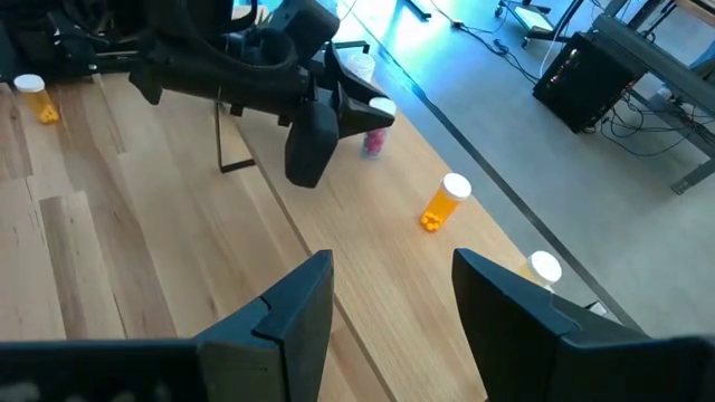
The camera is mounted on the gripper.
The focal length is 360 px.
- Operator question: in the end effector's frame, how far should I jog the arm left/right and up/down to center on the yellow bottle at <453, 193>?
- 66 millimetres right; 49 millimetres down
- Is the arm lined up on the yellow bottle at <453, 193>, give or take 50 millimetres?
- No
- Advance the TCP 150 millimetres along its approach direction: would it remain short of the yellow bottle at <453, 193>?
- Yes
